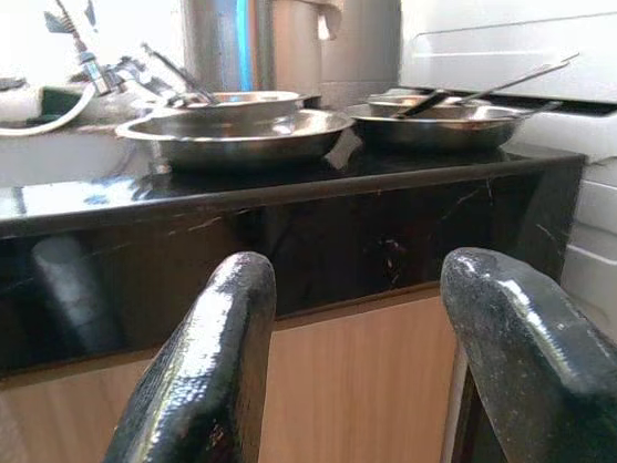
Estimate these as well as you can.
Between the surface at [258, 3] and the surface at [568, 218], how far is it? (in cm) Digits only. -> 41.8
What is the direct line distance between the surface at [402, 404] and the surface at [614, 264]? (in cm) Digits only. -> 26.5
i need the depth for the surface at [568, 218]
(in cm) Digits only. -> 42.4
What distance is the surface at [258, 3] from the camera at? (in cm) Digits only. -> 52.1
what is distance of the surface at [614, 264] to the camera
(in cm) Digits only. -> 45.0
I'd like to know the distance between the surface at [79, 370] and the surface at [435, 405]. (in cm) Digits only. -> 36.5
